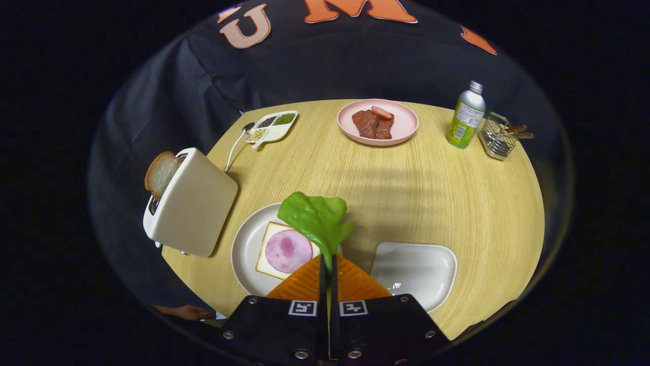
the pink plate located at (x=401, y=124) ↔ the cream toaster located at (x=192, y=203) distance ... 504 mm
the cream toaster located at (x=192, y=203) vs the pink plate located at (x=401, y=124) farther ... The pink plate
the white tray located at (x=416, y=269) vs the round wooden table located at (x=447, y=188) nearer camera ... The white tray
lens-to-point (x=262, y=211) distance ... 287 mm
the round pink ham slice located at (x=288, y=250) z distance from camera ... 230 mm
the white round plate located at (x=245, y=249) distance to camera ... 265 mm
Euclidean distance the white round plate located at (x=245, y=249) to the round wooden table located at (x=447, y=188) ... 400 mm
